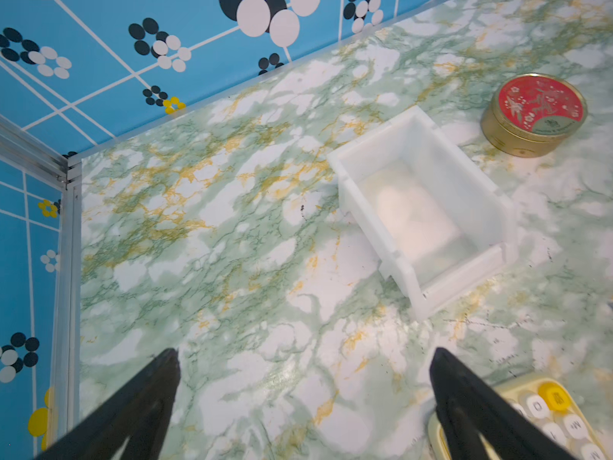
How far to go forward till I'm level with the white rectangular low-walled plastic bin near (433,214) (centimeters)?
22.4 cm

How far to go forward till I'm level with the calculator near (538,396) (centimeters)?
6.9 cm

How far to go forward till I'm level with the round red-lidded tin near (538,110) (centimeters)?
27.2 cm

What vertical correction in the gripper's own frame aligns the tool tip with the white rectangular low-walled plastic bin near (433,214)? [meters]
down by 0.057 m

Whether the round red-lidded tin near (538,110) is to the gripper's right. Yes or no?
yes

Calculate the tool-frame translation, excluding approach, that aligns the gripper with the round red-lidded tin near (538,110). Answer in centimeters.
right by 29.7 cm; up by 5.2 cm

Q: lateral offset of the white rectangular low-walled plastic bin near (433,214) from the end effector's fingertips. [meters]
right by 0.169 m

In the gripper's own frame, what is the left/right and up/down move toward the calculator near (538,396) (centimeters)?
right by 20.7 cm; down by 14.5 cm

